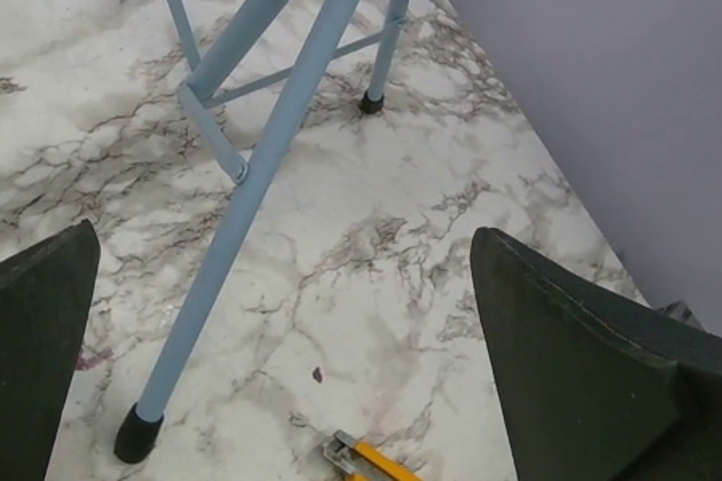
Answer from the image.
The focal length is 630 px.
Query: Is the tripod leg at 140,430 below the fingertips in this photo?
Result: Yes.
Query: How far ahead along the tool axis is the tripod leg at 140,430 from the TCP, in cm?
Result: Something like 1.2 centimeters.
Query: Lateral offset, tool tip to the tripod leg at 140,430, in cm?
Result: Roughly 7.5 centimeters to the left for the tripod leg at 140,430.
